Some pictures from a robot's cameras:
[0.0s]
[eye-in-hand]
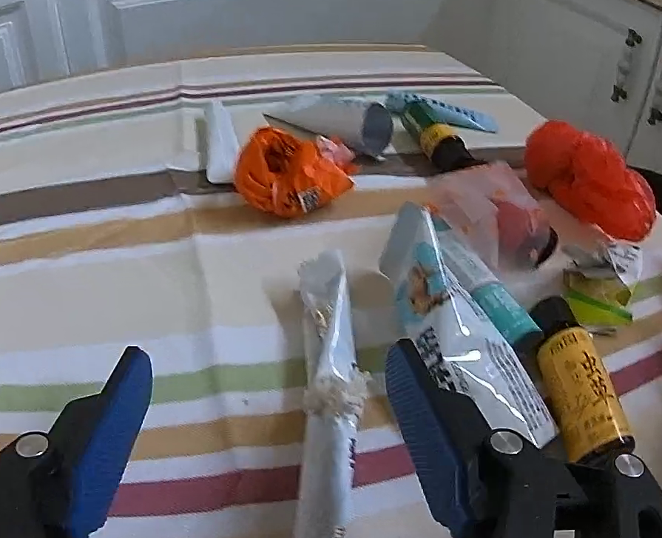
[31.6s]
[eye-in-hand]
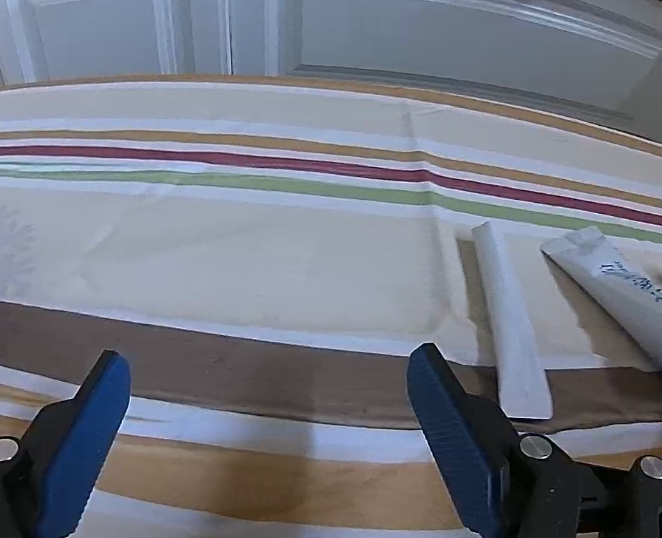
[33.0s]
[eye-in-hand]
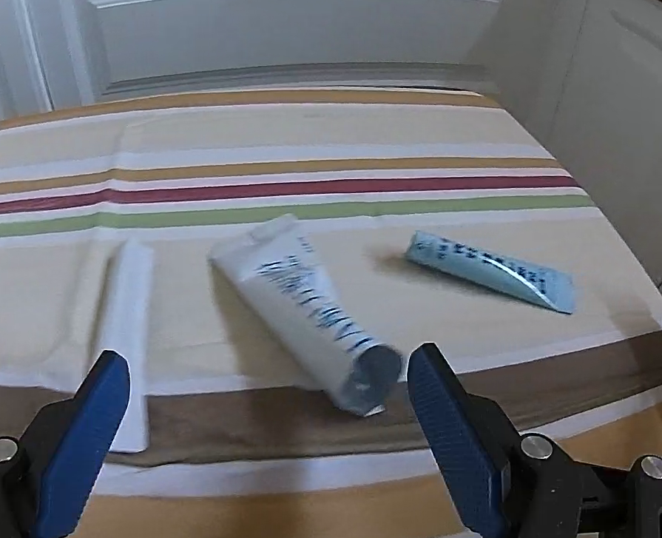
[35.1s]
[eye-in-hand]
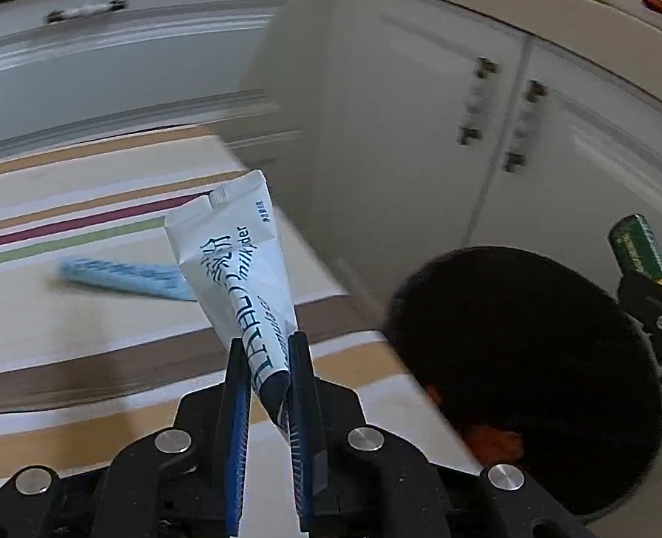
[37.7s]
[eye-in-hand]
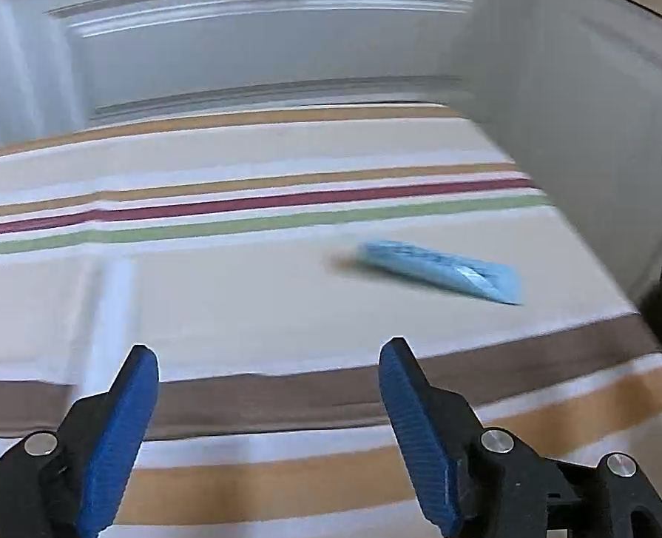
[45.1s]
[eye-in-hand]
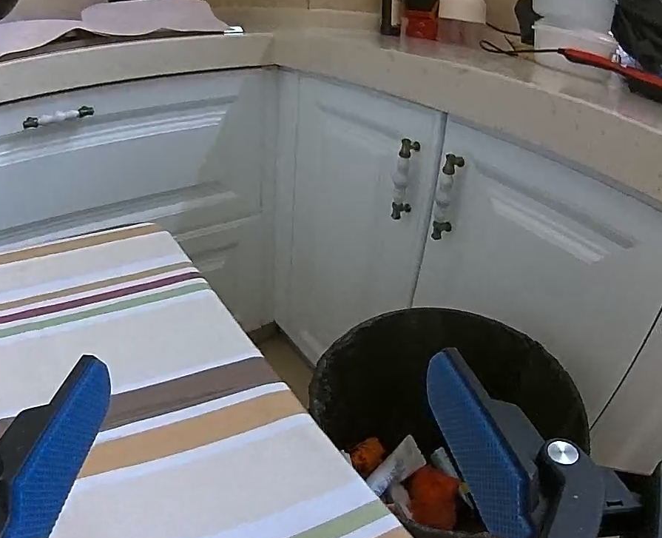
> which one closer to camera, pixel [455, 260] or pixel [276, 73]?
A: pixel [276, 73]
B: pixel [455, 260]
B
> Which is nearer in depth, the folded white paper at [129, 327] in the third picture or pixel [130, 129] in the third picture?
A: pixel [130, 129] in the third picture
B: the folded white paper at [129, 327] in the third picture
B
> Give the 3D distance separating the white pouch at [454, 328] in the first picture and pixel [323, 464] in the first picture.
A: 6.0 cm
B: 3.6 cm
A
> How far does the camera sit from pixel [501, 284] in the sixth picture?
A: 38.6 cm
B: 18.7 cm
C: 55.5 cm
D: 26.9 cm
C
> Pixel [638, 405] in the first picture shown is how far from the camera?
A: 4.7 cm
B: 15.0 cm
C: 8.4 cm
B
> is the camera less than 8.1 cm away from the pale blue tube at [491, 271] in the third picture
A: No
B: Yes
A
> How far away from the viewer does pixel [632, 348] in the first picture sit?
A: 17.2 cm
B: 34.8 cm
A
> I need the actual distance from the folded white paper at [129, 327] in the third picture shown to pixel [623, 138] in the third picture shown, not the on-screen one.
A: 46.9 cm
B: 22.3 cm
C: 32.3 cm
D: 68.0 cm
D
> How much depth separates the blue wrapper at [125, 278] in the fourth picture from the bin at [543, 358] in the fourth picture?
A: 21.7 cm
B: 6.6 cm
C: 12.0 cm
A
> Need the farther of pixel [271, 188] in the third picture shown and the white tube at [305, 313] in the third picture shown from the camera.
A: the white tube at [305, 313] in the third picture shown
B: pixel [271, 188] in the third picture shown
B
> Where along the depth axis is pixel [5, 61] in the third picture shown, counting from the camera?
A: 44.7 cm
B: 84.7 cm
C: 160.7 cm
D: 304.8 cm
A
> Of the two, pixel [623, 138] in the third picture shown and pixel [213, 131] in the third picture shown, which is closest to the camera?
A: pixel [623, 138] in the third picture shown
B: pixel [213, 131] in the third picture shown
B
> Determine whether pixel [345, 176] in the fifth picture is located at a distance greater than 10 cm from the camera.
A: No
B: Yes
B
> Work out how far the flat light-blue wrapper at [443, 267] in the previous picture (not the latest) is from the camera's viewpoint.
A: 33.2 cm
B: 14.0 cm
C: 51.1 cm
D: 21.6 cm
D
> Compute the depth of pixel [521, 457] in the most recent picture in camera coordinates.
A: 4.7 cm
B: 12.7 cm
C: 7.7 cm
C
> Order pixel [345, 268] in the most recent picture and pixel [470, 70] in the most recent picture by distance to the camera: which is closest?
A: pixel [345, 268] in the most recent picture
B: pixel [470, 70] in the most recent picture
B
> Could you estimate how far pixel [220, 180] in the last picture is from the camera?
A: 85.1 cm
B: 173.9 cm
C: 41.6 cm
A
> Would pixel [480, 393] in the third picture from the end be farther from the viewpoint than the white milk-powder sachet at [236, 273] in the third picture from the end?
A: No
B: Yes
B
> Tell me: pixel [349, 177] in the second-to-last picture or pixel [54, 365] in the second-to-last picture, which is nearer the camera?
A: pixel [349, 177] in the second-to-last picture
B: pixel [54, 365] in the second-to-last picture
B
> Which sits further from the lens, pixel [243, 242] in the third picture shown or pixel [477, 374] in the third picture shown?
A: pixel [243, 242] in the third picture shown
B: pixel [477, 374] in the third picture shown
A
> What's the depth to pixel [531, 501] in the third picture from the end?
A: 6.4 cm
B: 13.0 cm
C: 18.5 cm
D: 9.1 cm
A
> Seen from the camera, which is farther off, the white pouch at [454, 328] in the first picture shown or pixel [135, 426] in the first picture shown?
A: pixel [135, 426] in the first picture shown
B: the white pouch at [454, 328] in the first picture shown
B
